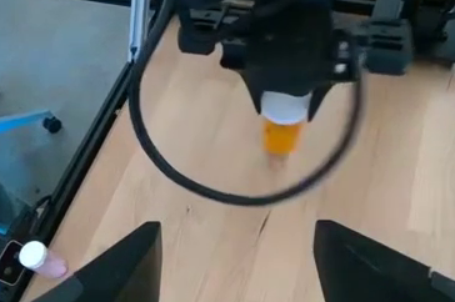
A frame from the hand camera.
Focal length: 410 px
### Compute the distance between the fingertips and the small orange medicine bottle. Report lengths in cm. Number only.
35.1

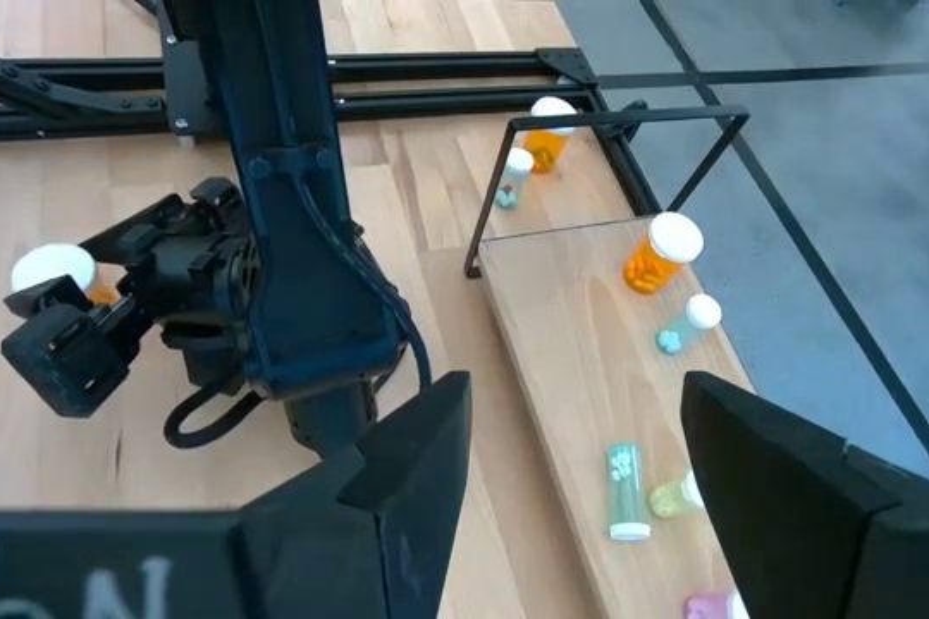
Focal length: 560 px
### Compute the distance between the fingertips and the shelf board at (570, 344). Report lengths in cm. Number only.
34.5

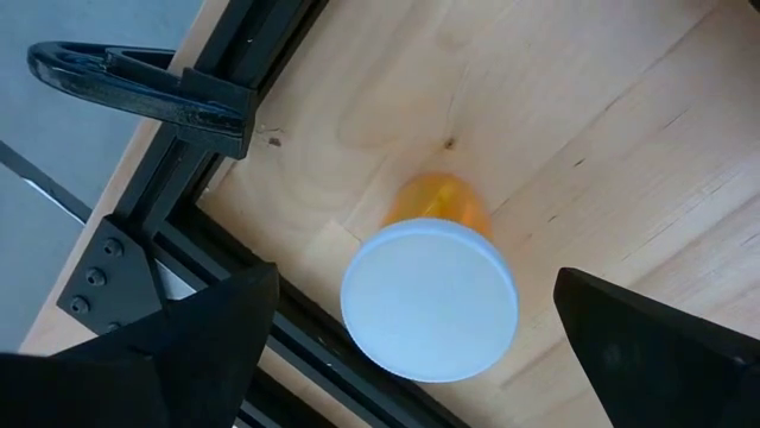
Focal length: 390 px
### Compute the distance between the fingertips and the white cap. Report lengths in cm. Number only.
1.5

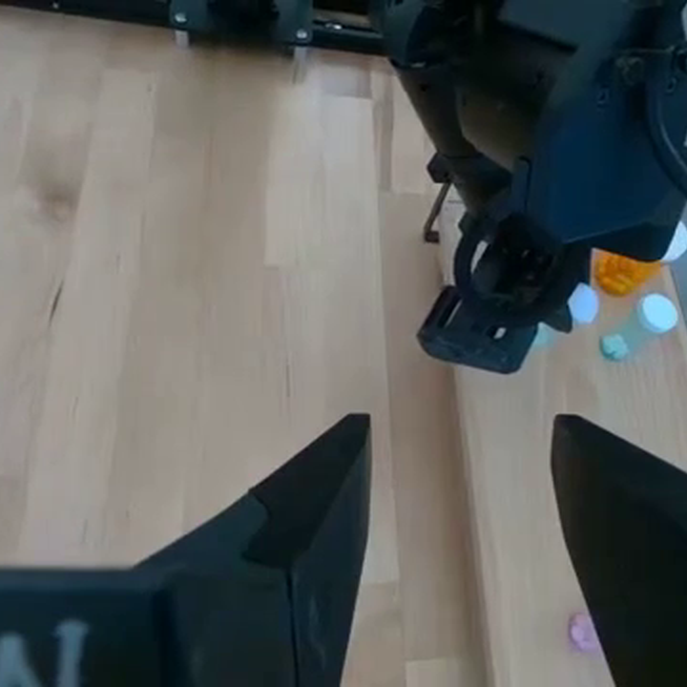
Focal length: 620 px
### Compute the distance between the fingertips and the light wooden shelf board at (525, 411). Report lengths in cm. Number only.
33.2

